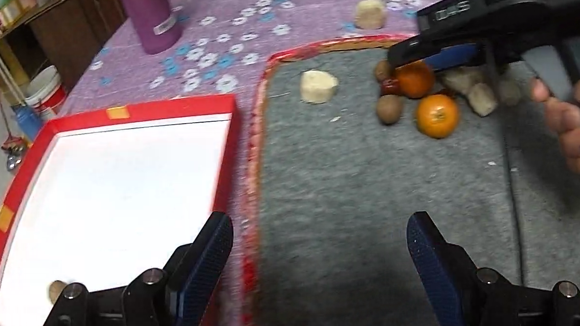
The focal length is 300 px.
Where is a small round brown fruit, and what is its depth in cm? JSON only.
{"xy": [390, 106], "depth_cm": 22.7}
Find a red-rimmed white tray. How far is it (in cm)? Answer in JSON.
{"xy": [112, 187], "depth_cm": 21.5}
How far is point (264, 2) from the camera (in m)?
0.422
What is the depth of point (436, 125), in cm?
21.5
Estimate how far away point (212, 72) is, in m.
0.313
